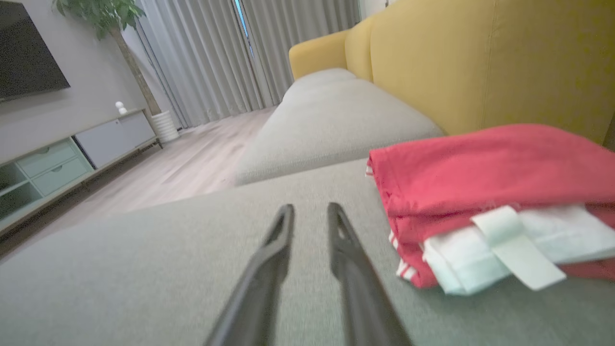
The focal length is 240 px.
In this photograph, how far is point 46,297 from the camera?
271 millimetres

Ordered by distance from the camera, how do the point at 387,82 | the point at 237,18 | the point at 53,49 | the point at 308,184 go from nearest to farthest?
the point at 308,184
the point at 387,82
the point at 53,49
the point at 237,18

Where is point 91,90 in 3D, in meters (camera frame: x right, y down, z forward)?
(-2.253, -1.057, 2.356)

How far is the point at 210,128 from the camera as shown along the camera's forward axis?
322.3 centimetres

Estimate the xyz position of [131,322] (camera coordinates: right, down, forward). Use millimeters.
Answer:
(-160, 119, 208)

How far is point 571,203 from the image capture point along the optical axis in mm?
160

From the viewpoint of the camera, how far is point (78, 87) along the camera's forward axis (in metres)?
2.226

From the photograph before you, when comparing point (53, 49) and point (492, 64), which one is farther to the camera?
point (53, 49)

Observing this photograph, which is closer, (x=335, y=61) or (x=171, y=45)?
(x=335, y=61)

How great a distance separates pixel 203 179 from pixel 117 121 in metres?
1.455

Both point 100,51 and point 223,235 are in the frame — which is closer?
point 223,235

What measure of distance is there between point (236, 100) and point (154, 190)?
2344 millimetres

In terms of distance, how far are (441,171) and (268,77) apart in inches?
142.76

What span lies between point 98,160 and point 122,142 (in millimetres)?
337

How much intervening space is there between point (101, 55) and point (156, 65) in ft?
2.770

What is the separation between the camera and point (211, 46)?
3.213 meters

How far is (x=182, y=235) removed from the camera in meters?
0.313

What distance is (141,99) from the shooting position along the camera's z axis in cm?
299.3

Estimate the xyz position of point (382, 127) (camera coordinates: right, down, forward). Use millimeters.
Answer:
(183, -160, 583)

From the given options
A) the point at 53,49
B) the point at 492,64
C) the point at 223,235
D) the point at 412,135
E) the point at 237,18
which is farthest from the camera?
the point at 237,18

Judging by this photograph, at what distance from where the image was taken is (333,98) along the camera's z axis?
96.7 centimetres

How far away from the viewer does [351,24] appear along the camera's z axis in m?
3.048

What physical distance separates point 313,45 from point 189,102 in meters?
2.186
